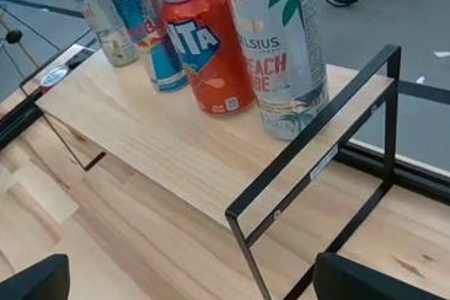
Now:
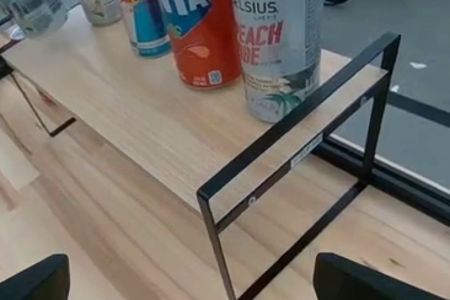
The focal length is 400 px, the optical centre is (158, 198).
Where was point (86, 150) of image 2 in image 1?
[120, 180]
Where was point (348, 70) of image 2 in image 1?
[355, 83]
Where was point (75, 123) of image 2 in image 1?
[106, 156]
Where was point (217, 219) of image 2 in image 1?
[246, 235]
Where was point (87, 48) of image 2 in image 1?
[112, 88]
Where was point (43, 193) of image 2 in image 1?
[84, 224]
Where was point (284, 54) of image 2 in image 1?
[291, 80]
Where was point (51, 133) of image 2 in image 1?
[85, 167]
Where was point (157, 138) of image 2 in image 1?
[185, 165]
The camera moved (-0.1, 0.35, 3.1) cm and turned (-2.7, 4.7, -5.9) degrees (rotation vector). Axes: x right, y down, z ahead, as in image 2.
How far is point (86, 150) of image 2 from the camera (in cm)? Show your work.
Match in image 1: (120, 180)
Lens distortion: small
Corrected for the turn = (120, 180) rotated by (2.7, -4.7, 5.9) degrees = (89, 155)
Shift in y = 155 - 150 = 5 px, too small to triangulate
Depth by eye ≈ 57.8 cm
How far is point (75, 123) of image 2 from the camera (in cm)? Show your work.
Match in image 1: (106, 156)
Lens distortion: small
Corrected for the turn = (106, 156) rotated by (2.7, -4.7, 5.9) degrees = (78, 129)
Shift in y = 129 - 123 = 6 px, too small to triangulate
Depth by eye ≈ 62.6 cm
